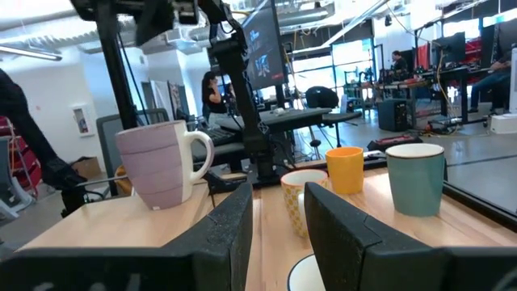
1. During a left-to-right gripper sweep in the camera's view, is the handle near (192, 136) reached after or before the gripper's present spot?
(A) before (B) after
(A)
2. Rotating the image by a full turn, which half holds the coffee mug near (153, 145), right or left?
(A) left (B) right
(A)
